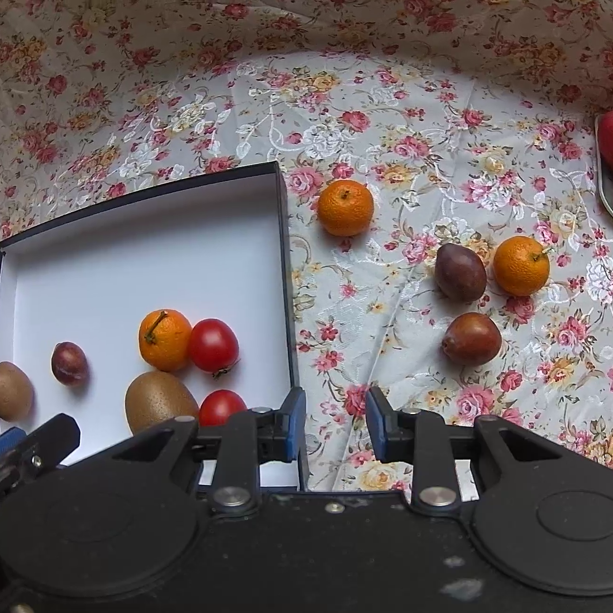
hey which is further back, the tangerine at column 346, row 203 or the kiwi at column 158, row 396
Answer in a sentence.
Answer: Given the tangerine at column 346, row 203 and the kiwi at column 158, row 396, the farther one from the lens is the tangerine.
I'd like to know the width of the tangerine at column 346, row 203. Answer in a sentence.
Answer: The physical width of the tangerine at column 346, row 203 comes out to 3.9 centimeters.
Report the depth value at the tomato at column 213, row 343. Answer in a sentence.
Answer: Seen from the camera, the tomato at column 213, row 343 lies at a depth of 21.9 centimeters.
